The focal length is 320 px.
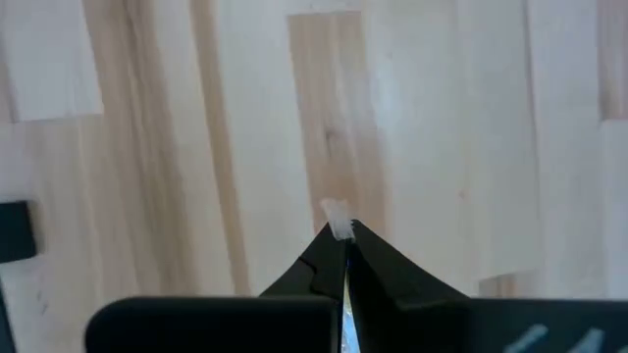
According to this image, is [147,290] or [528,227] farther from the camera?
[528,227]

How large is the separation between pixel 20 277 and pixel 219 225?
8.9 centimetres

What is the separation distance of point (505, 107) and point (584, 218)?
0.086 metres

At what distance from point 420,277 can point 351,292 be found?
1.11 inches

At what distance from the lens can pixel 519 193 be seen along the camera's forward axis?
0.597 ft

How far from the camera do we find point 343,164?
16.4 centimetres

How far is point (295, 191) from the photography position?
16.1cm

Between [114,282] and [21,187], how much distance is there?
5.8cm

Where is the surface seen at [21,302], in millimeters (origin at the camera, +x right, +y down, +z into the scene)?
(-132, 56, 143)

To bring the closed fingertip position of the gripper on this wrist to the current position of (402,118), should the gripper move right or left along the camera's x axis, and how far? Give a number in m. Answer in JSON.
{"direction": "right", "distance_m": 0.036}

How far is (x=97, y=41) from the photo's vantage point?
0.461ft

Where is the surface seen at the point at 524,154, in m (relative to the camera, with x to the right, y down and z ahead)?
(0.120, -0.013, 0.181)

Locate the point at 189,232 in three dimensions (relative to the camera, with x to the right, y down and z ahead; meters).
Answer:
(-0.060, 0.027, 0.154)

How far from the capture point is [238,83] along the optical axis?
152 millimetres

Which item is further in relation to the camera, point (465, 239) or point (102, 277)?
point (465, 239)

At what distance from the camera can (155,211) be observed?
150 mm

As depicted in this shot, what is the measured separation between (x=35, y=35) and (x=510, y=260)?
0.862 feet

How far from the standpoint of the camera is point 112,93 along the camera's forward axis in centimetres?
14.3

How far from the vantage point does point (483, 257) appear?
0.181m

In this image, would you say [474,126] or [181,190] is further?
[474,126]

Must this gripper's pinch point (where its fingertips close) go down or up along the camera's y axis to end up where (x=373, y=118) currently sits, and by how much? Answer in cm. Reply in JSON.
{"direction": "up", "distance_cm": 4.9}

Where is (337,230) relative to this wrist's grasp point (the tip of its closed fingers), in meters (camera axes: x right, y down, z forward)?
(-0.004, -0.003, -0.015)

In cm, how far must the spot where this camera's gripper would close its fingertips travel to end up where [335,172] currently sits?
5.8

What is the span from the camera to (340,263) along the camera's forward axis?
0.073 m

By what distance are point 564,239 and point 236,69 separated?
0.690 feet
